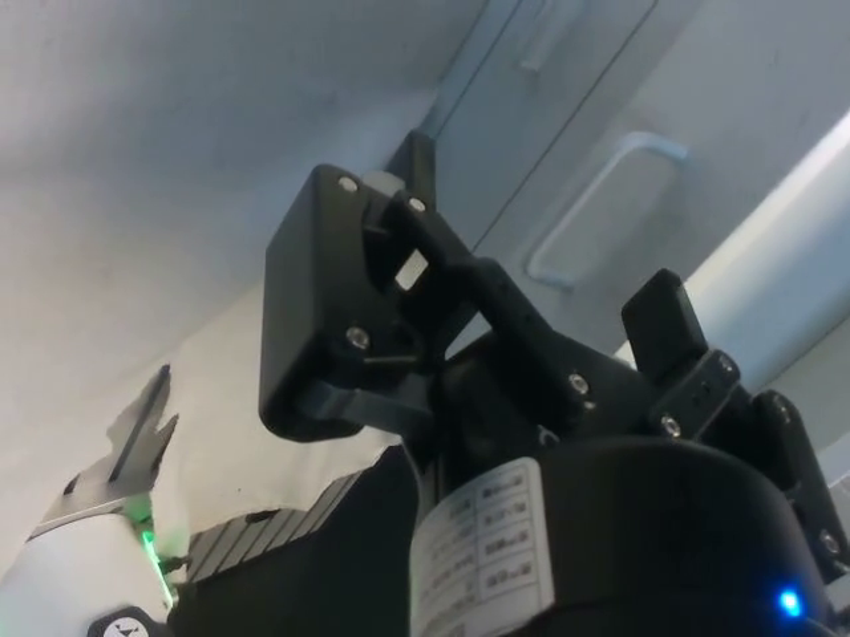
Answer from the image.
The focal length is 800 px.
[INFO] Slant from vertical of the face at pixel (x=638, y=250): 6°
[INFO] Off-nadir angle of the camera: 67°
